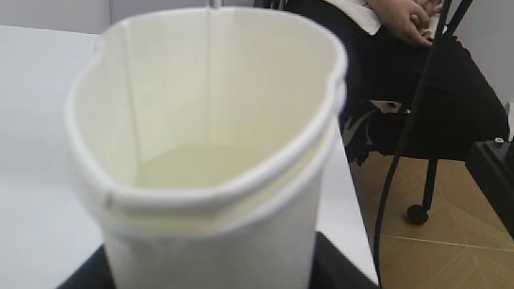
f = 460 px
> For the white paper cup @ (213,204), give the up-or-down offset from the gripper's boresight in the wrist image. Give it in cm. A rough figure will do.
up 4 cm
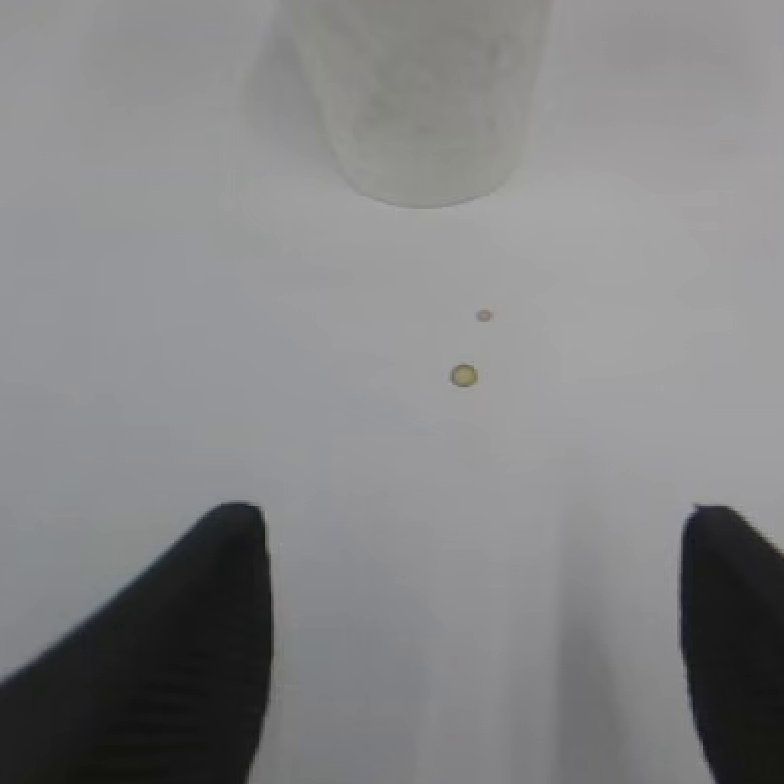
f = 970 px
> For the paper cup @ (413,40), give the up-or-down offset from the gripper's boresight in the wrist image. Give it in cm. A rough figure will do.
up 5 cm
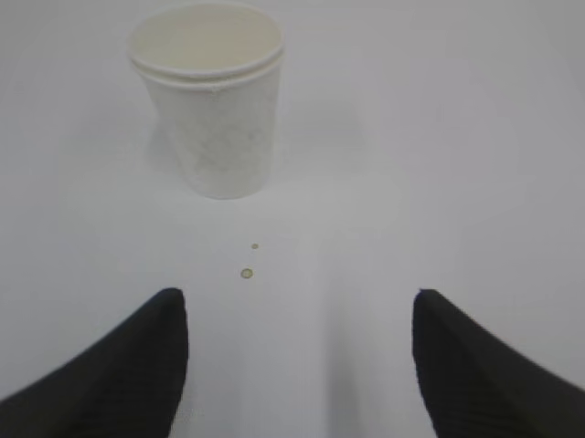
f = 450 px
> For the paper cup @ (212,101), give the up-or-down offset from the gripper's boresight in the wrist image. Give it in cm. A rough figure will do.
up 4 cm
